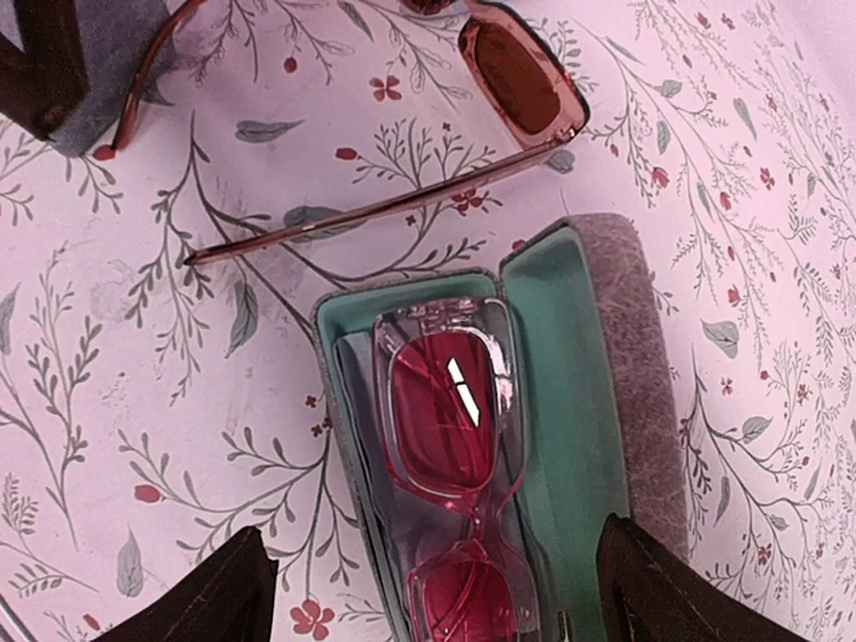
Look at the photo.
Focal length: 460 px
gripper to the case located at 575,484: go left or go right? Right
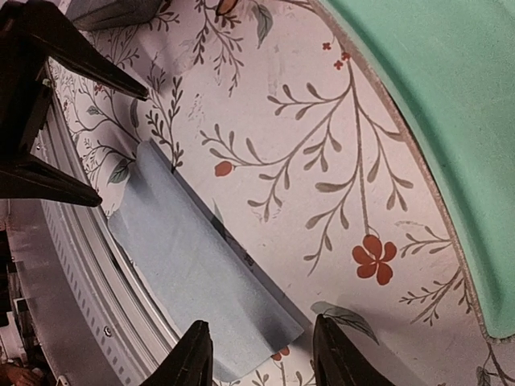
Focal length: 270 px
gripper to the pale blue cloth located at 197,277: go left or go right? Left
